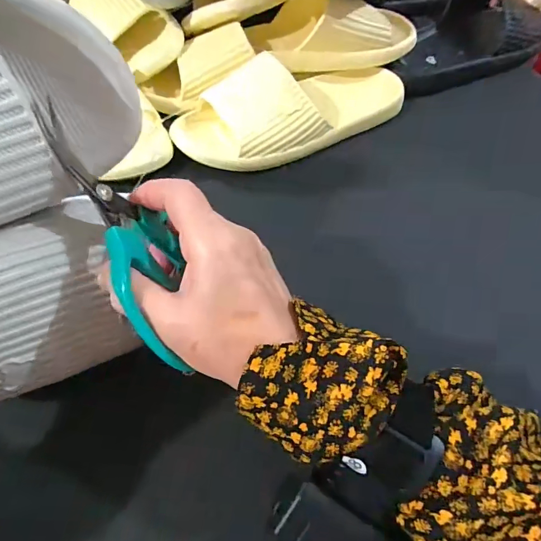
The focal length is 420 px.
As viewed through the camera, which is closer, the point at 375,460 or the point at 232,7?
the point at 375,460

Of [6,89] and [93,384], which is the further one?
[93,384]

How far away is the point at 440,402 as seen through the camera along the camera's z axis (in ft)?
0.724

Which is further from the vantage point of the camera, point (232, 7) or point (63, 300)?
point (232, 7)

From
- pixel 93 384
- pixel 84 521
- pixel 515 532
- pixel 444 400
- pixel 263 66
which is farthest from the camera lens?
pixel 263 66

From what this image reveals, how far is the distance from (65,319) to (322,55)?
1.226ft

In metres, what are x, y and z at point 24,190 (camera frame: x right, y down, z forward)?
(-0.119, -0.039, 0.206)

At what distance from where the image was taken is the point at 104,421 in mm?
267

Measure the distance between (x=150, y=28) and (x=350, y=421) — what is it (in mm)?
469

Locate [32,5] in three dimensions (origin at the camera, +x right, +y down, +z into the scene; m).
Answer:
(-0.113, -0.125, 0.201)

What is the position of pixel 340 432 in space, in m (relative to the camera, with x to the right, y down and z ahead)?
(0.031, 0.072, 0.188)

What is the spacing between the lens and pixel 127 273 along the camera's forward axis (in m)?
0.205

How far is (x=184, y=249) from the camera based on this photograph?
0.210m

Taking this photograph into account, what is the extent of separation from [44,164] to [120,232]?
0.048 meters

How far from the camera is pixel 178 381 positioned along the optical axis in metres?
0.273

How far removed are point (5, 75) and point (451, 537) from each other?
0.282m

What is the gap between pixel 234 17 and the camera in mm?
457

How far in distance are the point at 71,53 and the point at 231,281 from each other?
0.462 ft

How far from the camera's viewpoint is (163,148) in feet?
1.332

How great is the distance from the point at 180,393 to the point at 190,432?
25 millimetres

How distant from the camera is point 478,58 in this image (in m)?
0.506

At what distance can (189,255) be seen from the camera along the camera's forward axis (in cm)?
20.9

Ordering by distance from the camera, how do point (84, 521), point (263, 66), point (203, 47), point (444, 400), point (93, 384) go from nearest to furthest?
point (444, 400)
point (84, 521)
point (93, 384)
point (263, 66)
point (203, 47)
